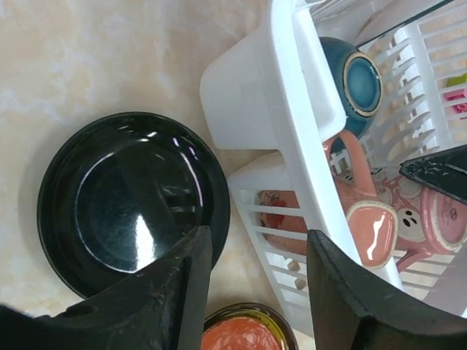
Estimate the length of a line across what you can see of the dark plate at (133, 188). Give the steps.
Physical size ≈ 14.4 cm
Edges: (38, 221), (224, 175)
Size in the image = √((224 - 38)² + (221 - 175)²) = 192 px
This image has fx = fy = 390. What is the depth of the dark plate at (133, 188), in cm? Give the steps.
Distance = focal length · physical size / size in the image = 390 · 14.4 / 192 = 29.2 cm
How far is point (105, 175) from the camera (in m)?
0.286
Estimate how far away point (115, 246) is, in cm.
29.1
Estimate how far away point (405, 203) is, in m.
0.342
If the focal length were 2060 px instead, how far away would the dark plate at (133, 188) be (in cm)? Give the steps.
Distance = focal length · physical size / size in the image = 2060 · 14.4 / 192 = 154.5 cm
